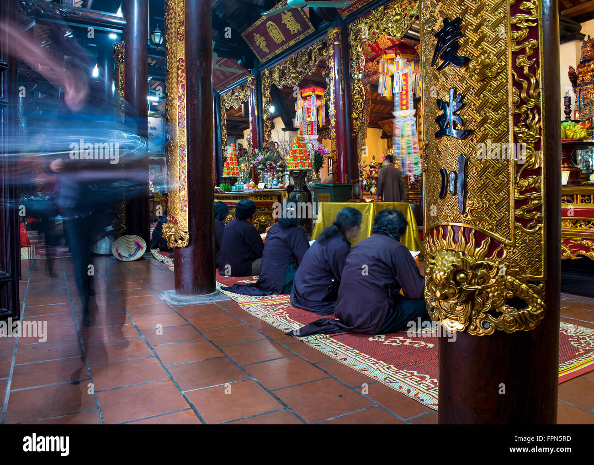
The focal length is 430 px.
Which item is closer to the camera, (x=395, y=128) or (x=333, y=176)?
(x=333, y=176)

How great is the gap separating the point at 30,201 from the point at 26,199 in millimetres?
1078

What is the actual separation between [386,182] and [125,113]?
426 cm

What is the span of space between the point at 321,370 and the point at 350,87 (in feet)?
20.7

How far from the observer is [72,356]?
2779mm

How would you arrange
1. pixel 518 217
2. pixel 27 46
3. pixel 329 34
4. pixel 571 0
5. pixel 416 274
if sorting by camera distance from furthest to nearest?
pixel 329 34 → pixel 571 0 → pixel 416 274 → pixel 27 46 → pixel 518 217

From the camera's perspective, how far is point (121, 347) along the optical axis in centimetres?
293

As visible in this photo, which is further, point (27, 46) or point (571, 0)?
point (571, 0)

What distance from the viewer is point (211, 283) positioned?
14.4 ft

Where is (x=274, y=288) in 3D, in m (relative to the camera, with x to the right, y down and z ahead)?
(-0.24, 0.60, 4.55)

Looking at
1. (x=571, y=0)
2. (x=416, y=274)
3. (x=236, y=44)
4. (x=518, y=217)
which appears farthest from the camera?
(x=236, y=44)

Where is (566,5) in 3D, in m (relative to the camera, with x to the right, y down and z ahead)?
(4.05, -3.41, 6.48)

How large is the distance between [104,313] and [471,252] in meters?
3.52

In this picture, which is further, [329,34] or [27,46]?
[329,34]

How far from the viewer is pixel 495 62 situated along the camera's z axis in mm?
1140

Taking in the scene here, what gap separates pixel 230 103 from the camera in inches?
484

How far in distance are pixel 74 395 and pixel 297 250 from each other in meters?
2.64

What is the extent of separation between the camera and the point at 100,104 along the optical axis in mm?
2535

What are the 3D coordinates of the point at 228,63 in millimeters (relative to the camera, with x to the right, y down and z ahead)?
(-1853, -4561, 11625)

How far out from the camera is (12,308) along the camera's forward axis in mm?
2551

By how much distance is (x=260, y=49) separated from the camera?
10.2 metres

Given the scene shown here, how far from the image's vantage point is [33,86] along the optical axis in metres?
14.1

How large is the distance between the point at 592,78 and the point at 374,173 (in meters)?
5.22
